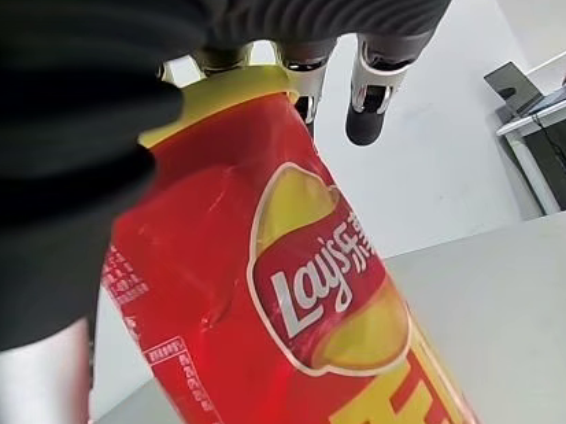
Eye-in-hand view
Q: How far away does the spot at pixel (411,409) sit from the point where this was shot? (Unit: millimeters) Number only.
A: 116
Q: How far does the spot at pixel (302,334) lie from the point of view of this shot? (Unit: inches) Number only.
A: 4.3
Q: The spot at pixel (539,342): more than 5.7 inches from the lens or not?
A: Yep.
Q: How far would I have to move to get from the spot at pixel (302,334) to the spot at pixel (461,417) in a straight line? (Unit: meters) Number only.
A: 0.056
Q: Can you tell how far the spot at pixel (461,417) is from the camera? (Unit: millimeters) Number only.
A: 126
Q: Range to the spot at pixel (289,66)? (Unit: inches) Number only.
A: 6.1
